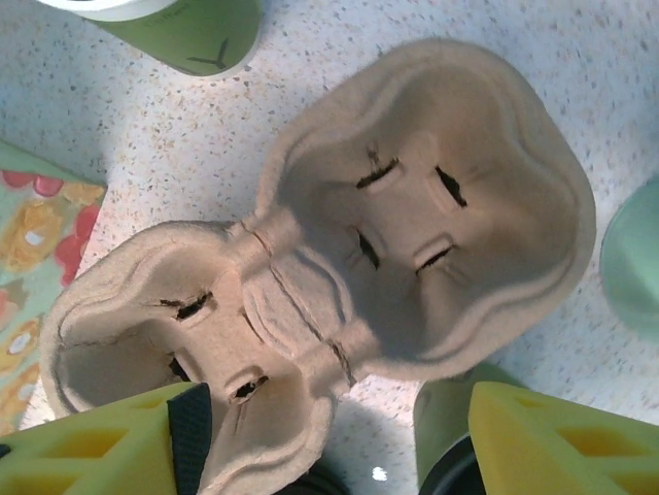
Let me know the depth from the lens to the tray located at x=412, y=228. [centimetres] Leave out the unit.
18.0
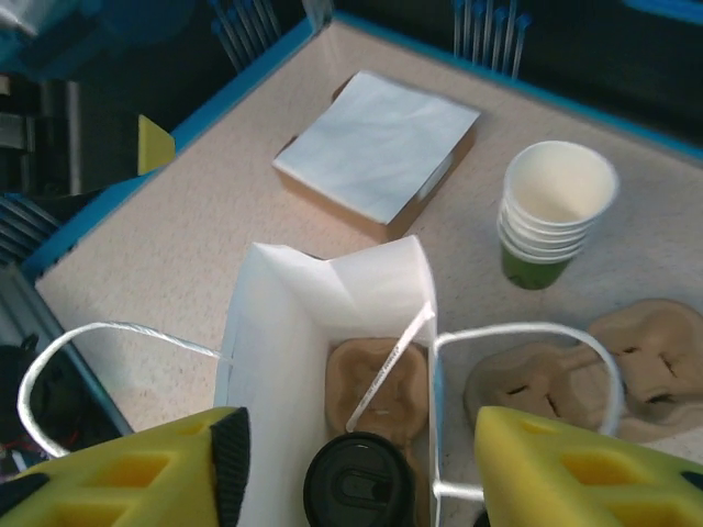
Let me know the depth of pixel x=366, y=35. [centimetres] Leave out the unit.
78.7
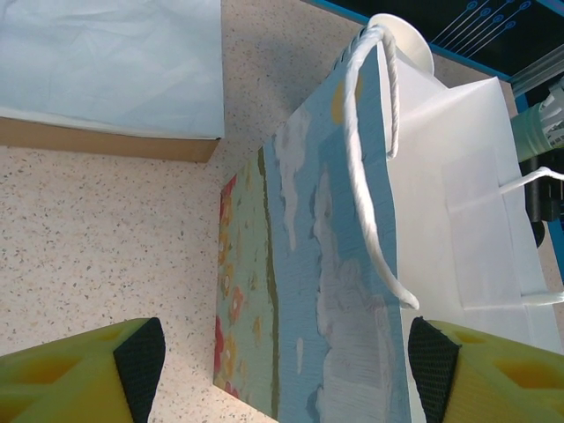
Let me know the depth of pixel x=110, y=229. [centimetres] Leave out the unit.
34.5
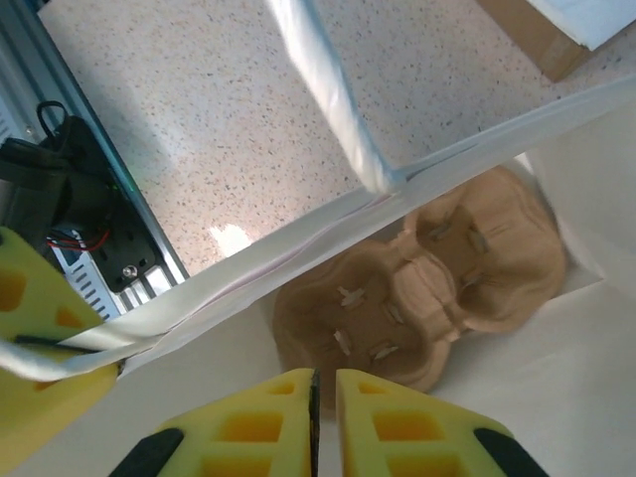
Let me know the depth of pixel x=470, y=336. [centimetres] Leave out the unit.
31.9
